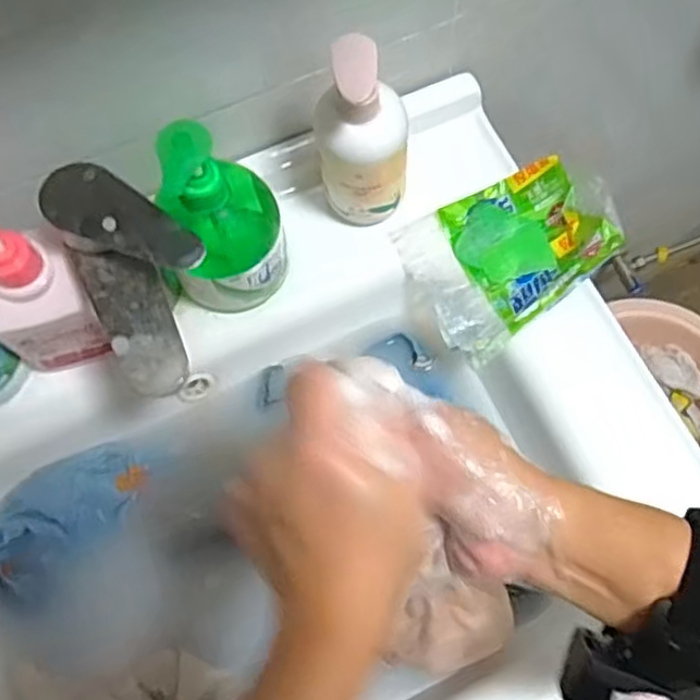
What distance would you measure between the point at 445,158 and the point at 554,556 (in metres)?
0.396

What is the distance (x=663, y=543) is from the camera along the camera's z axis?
28.5 cm

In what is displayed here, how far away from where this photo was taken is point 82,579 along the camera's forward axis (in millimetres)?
541

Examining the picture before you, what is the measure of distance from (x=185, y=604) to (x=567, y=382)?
0.317m

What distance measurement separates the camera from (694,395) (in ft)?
3.823

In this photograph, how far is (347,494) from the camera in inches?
11.25

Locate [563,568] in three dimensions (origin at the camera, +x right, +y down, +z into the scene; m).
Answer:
(0.091, 0.093, 0.298)

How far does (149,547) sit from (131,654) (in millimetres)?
73

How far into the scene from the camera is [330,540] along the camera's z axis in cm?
28.2

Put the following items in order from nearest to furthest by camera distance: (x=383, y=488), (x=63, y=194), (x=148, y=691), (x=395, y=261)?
(x=383, y=488), (x=63, y=194), (x=148, y=691), (x=395, y=261)

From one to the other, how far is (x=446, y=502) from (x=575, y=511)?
5.4 cm

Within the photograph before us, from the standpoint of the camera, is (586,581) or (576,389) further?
(576,389)

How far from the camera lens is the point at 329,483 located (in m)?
0.284

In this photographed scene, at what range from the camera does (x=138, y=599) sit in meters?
0.532

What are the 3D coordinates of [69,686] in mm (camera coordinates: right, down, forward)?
(-187, 228, 515)

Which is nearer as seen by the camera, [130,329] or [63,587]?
[130,329]

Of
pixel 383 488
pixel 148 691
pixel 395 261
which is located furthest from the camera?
pixel 395 261

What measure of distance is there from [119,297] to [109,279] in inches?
0.50

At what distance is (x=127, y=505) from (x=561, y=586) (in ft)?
1.168

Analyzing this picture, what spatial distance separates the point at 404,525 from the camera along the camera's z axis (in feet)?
0.976

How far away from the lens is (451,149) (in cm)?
60.7

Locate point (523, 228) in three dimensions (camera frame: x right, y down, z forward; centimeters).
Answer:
(13.7, -9.5, 56.0)

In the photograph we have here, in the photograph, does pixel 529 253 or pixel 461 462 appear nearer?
pixel 461 462
